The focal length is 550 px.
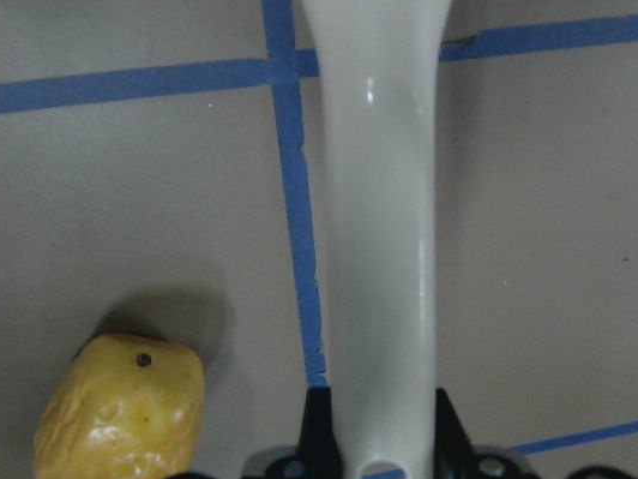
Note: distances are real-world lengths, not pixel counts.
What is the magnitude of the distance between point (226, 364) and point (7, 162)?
0.123 metres

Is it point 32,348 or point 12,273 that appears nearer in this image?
point 12,273

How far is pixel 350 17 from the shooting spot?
10.1 centimetres

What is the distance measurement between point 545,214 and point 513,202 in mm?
17

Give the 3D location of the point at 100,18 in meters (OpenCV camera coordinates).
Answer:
(-0.068, -0.069, 0.173)

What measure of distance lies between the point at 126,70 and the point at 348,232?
0.374 feet

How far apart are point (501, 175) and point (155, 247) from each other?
0.465ft

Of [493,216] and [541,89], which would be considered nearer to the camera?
[541,89]

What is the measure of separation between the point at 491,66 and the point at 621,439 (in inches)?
10.21

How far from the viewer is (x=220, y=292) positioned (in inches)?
9.25

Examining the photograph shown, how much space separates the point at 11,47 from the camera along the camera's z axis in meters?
0.174

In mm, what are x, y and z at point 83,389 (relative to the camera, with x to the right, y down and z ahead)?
(-84, 54, 204)

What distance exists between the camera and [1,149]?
0.191 metres

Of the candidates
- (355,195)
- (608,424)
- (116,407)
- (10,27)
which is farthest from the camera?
(608,424)

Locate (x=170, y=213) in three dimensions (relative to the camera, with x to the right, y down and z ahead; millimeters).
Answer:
(-56, -10, 212)

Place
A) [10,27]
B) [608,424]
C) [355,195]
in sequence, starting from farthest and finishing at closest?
[608,424], [10,27], [355,195]

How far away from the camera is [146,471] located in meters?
0.207

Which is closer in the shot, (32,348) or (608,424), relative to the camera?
(32,348)

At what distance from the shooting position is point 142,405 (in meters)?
0.200

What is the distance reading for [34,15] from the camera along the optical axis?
170mm

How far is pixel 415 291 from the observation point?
4.38 inches

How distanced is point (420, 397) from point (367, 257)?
33mm

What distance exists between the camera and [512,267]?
0.819ft
